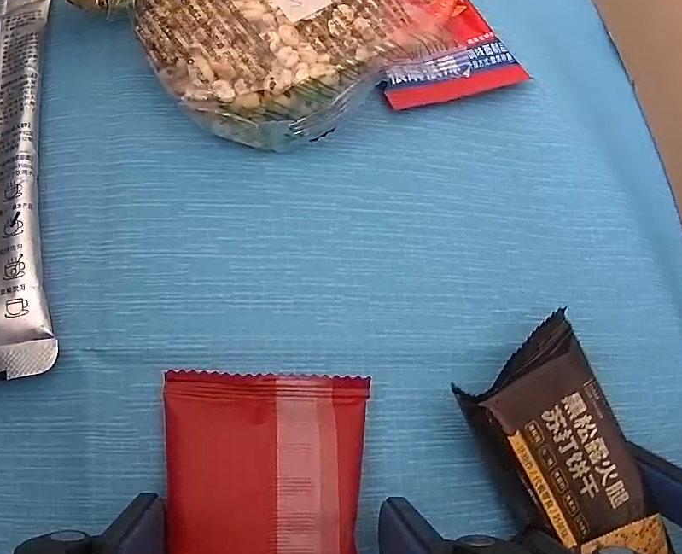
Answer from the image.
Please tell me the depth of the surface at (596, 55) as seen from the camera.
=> 11.0 inches.
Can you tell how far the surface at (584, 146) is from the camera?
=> 9.8 inches.
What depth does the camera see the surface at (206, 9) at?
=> 7.4 inches.
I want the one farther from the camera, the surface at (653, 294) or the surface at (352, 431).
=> The surface at (653, 294).
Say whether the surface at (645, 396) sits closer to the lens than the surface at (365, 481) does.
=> No.
